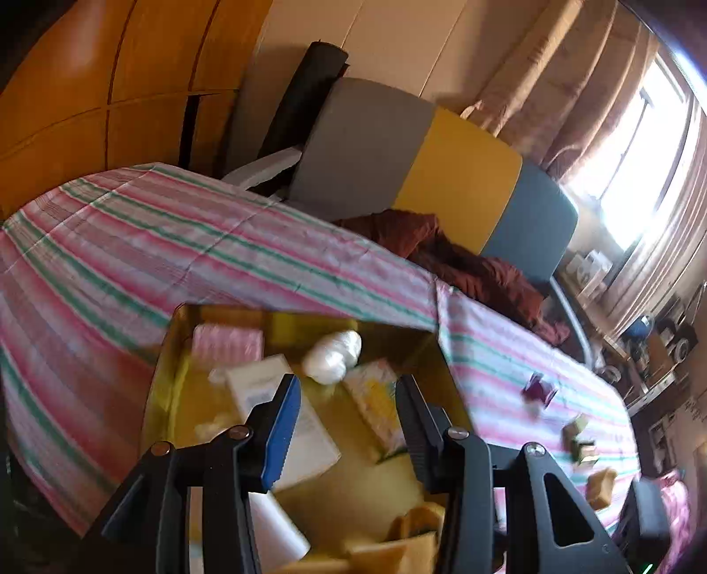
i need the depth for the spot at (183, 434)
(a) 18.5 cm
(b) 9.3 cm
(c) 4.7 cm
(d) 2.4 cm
(a) 18.5 cm
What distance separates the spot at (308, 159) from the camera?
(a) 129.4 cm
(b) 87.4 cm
(b) 87.4 cm
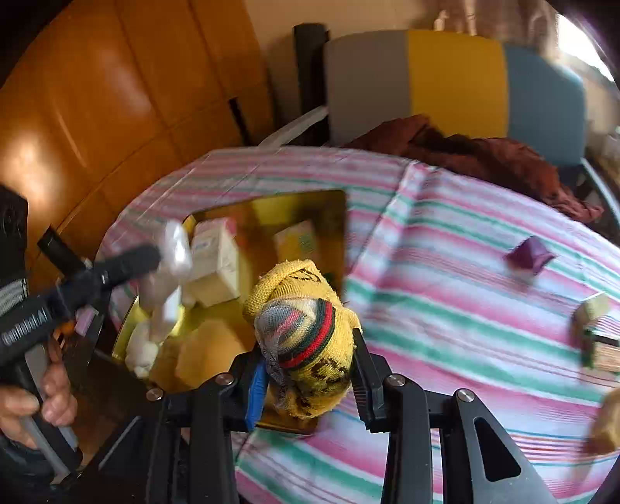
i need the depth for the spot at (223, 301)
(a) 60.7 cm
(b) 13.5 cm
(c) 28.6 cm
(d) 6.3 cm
(c) 28.6 cm
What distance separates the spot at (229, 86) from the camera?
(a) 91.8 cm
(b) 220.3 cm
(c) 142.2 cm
(a) 91.8 cm
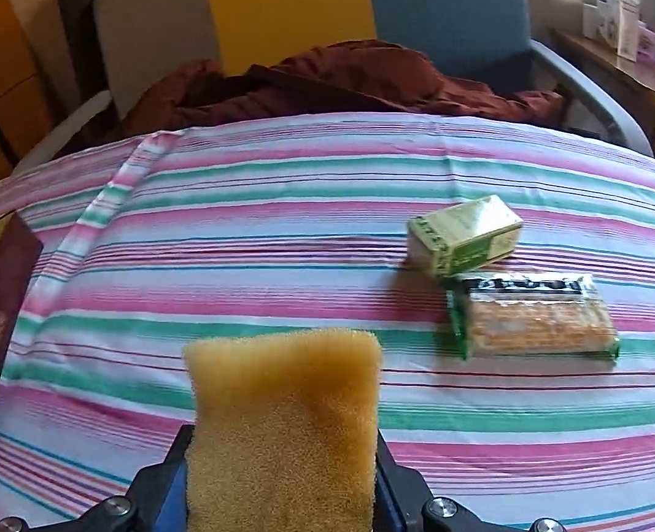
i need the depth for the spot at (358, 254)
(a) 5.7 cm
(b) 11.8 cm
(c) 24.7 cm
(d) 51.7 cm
(c) 24.7 cm
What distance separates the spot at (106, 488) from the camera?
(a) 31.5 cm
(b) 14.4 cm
(b) 14.4 cm
